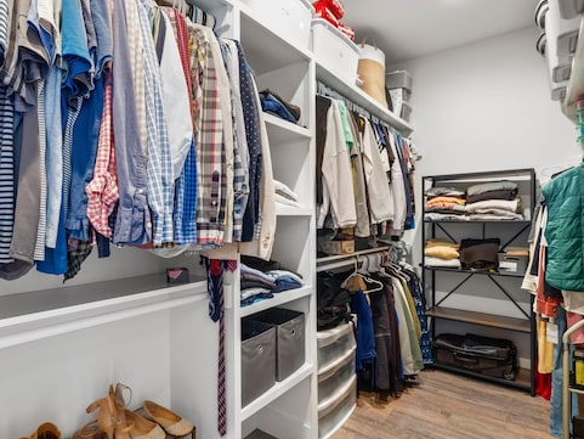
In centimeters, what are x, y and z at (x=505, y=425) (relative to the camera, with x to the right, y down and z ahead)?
(120, 115, 216)

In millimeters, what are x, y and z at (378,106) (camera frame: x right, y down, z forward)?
(605, -805, 2596)

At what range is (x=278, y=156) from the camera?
1.92m

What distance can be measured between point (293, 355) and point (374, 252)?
1.20 m

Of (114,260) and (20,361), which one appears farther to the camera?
(114,260)

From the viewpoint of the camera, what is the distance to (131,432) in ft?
4.23

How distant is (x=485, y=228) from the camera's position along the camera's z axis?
2.95 meters

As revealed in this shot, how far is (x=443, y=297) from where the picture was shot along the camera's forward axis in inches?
123

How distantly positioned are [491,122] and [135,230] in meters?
2.99

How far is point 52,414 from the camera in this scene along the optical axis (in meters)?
1.22

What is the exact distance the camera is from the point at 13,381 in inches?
44.3

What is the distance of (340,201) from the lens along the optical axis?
1958 millimetres

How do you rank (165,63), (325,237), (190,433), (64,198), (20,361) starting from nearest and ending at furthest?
(64,198) < (165,63) < (20,361) < (190,433) < (325,237)

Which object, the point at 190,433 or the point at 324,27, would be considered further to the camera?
the point at 324,27

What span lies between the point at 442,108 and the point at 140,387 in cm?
300

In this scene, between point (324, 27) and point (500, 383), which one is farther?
point (500, 383)

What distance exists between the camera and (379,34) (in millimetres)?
2767

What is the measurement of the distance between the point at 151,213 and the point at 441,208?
95.2 inches

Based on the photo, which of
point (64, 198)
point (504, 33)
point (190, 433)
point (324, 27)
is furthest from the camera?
point (504, 33)

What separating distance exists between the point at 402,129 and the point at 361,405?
2.18 m

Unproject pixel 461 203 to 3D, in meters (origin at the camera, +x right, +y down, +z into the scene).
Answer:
(1.25, -0.12, 2.76)

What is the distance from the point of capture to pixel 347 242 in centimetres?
229

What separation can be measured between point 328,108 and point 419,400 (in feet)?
6.24
